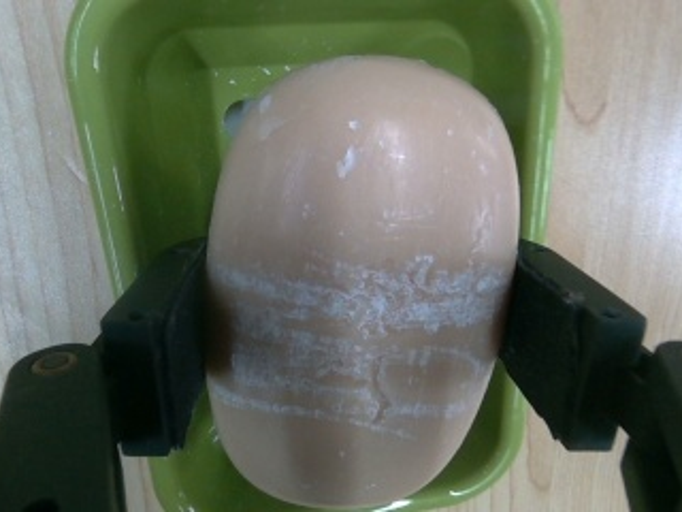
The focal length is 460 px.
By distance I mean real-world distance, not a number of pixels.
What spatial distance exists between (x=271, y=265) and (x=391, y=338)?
0.070 ft

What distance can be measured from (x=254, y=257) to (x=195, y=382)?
0.079ft

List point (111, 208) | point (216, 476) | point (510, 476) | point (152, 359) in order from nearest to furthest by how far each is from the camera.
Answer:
point (152, 359), point (111, 208), point (216, 476), point (510, 476)

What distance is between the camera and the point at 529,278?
0.078 meters

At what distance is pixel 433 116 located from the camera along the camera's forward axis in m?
0.068

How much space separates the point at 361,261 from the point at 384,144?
0.67 inches

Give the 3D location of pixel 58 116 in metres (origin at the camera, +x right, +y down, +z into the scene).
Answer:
(-0.068, -0.034, 0.109)

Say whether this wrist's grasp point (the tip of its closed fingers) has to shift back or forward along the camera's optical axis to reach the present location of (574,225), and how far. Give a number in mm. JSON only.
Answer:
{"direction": "forward", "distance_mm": 30}

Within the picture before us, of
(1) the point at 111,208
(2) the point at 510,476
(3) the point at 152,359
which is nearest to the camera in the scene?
(3) the point at 152,359

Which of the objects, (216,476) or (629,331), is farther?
(216,476)

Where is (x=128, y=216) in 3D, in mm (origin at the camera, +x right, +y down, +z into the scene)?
(-41, -8, 88)

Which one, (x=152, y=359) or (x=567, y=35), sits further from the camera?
(x=567, y=35)

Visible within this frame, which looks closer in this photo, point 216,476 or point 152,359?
point 152,359

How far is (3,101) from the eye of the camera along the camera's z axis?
0.106 meters

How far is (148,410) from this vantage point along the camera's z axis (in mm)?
63

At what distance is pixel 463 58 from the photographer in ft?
0.340

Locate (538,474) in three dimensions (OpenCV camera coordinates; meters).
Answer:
(0.070, 0.078, 0.166)

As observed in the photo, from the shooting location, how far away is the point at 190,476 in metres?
0.108

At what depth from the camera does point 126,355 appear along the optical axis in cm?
6.1

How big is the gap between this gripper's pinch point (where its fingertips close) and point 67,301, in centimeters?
7.9

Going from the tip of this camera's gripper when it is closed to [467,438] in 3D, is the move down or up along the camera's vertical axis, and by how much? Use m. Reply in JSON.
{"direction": "down", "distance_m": 0.043}

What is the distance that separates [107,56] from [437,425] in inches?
3.33

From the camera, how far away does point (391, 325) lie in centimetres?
7.1

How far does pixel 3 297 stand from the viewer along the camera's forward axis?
0.389ft

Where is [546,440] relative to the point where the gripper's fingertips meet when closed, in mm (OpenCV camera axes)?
(66, 57, 50)

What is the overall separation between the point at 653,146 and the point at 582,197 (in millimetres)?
25

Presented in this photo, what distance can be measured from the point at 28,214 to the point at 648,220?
17.7cm
